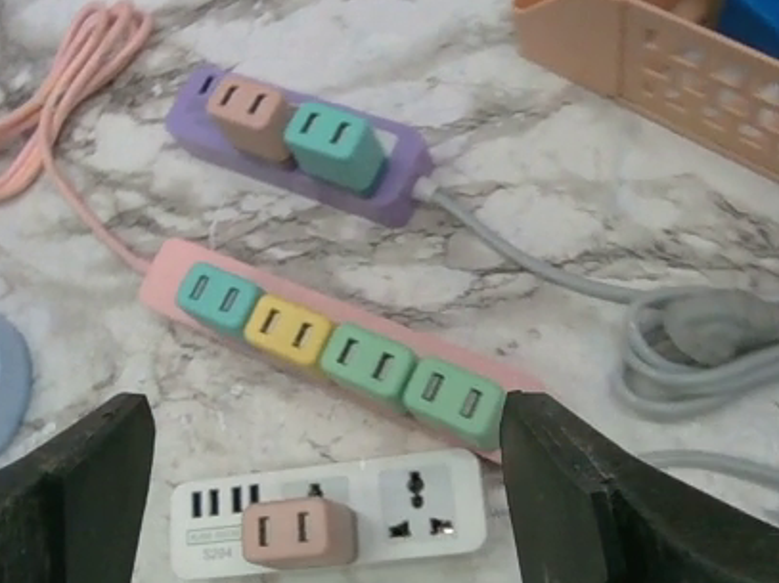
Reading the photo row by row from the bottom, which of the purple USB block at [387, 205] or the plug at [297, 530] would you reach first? the plug
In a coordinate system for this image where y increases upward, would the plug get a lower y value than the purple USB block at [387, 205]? yes
